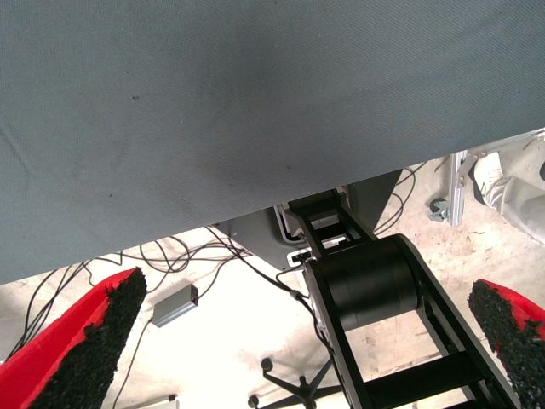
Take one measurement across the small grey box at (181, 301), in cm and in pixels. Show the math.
True span: about 23.0 cm
Edge pixels: (152, 319), (198, 292)
Span in the image = sqrt((198 - 152)^2 + (319 - 292)^2) = 53 px
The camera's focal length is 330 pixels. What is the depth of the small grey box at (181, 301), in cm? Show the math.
Depth = focal length * true span / span in the image = 330 * 23.0 / 53 = 143.2 cm
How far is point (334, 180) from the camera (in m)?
0.218
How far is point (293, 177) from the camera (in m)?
0.211
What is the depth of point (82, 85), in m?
0.160
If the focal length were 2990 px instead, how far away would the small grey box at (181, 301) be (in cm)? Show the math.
Depth = focal length * true span / span in the image = 2990 * 23.0 / 53 = 1297.5 cm
